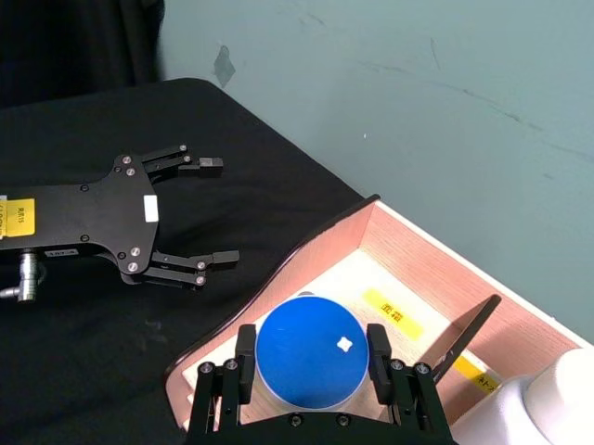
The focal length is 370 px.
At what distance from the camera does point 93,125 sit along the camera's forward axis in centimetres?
56.2

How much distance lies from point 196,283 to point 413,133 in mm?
305

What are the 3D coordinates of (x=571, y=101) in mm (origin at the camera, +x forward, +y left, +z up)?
(295, -225, 99)

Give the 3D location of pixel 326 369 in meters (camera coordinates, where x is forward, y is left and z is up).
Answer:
(0.151, -0.013, -0.061)

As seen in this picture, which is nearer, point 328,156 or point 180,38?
point 328,156

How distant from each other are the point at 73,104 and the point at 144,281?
1.654ft

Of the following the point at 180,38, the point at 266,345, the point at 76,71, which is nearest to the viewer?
the point at 266,345

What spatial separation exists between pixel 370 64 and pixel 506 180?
199 mm

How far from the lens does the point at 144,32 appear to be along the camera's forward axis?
77.3 centimetres

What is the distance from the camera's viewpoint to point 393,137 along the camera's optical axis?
44.2 cm

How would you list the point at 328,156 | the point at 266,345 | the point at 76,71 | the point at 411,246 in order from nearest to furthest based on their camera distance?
the point at 266,345
the point at 411,246
the point at 328,156
the point at 76,71

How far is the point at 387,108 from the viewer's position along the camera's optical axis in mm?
432

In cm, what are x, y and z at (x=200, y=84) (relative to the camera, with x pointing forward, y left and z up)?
(70.3, 18.1, 26.7)

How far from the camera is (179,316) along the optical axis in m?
0.342

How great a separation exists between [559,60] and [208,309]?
1.213 feet

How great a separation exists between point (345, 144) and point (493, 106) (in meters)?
0.202

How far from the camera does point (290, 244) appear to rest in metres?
0.427

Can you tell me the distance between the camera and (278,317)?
161 millimetres

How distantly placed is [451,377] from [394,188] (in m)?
0.286

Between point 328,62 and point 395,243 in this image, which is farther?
point 328,62

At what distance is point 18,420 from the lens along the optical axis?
266 mm

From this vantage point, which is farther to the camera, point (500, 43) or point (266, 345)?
point (500, 43)

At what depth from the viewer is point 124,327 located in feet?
1.073
